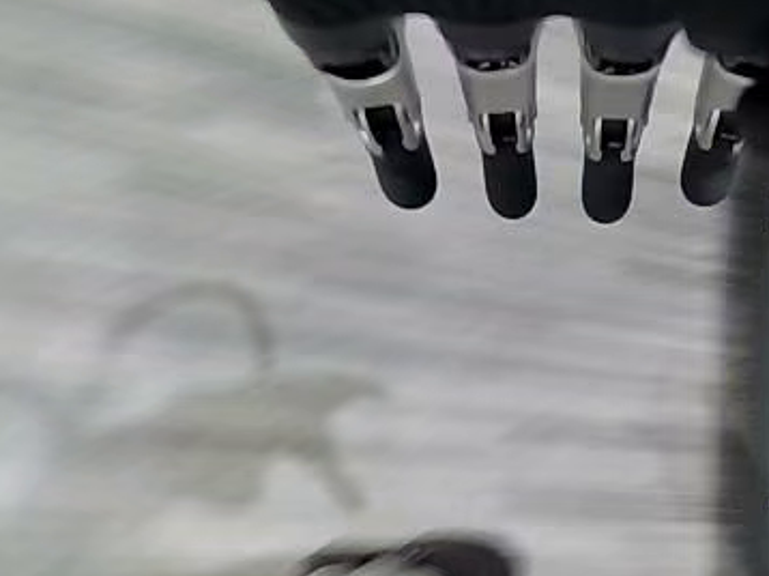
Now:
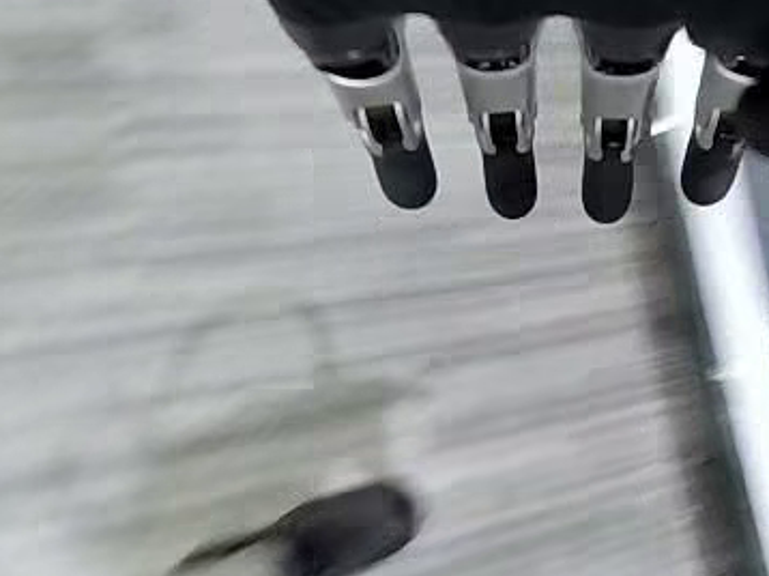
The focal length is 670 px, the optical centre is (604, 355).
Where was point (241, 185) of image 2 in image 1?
[404, 246]
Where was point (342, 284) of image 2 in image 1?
[462, 351]
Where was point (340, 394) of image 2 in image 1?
[433, 448]
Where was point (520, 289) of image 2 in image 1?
[610, 393]
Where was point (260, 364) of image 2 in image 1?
[375, 404]
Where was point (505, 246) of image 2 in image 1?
[607, 352]
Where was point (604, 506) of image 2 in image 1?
out of view
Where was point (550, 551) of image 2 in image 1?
out of view
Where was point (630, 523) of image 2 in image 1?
out of view
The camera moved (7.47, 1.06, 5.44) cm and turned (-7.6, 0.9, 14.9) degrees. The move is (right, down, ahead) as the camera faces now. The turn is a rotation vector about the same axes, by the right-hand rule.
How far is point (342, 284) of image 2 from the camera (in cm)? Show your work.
Match in image 1: (462, 351)
Lens distortion: small
Without the rotation = (462, 351) rotated by (7.6, -0.9, -14.9) degrees = (442, 301)
Shift in x = 442 - 342 = 100 px
Pixels from centre = 442 - 604 = -162 px
Depth = (focal length * move right - pixels from centre * move ahead) / shift = (670 * 7.47 - (-162) * 5.44) / 100 = (5004.9 - (-881.28)) / 100 = 5886.18 / 100 = 58.9 cm
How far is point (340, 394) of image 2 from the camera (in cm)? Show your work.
Match in image 1: (433, 448)
Lens distortion: small
Without the rotation = (433, 448) rotated by (7.6, -0.9, -14.9) degrees = (442, 401)
Shift in x = 442 - 340 = 102 px
Pixels from centre = 442 - 604 = -162 px
Depth = (focal length * move right - pixels from centre * move ahead) / shift = (670 * 7.47 - (-162) * 5.44) / 102 = (5004.9 - (-881.28)) / 102 = 5886.18 / 102 = 57.7 cm
